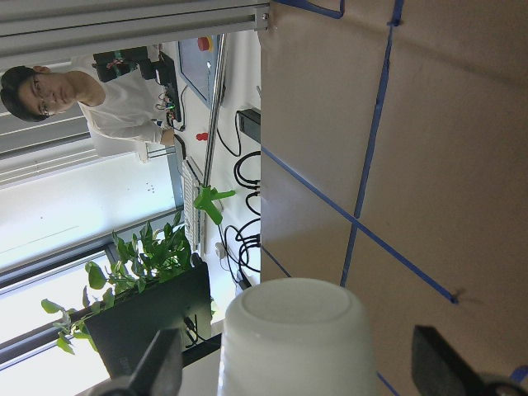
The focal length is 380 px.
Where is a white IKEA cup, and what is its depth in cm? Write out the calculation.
Position in the image: (295, 337)
Edges: (223, 337), (370, 337)
Size in the image = 370 − 223 = 147 px
True size ≈ 5.6 cm
Distance from the camera = focal length × true size / size in the image = 380 × 5.6 / 147 = 14.5 cm
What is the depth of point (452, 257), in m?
0.40
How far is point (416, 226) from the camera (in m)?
0.43
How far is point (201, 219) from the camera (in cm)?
135.7
